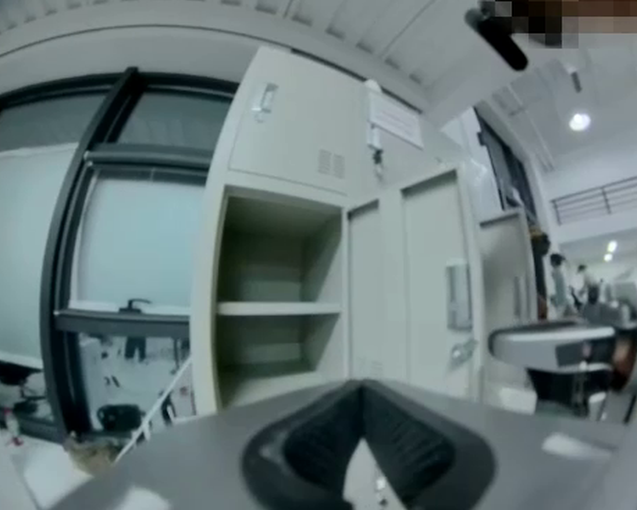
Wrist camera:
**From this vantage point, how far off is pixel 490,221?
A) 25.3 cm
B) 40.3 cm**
B) 40.3 cm

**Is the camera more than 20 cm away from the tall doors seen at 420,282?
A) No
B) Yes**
B) Yes

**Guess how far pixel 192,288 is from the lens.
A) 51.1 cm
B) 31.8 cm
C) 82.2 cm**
B) 31.8 cm

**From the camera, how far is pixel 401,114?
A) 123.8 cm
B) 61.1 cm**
B) 61.1 cm

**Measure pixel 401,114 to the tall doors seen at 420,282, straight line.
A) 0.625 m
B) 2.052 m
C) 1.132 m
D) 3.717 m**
A) 0.625 m

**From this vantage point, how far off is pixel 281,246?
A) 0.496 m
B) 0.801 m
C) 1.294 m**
B) 0.801 m

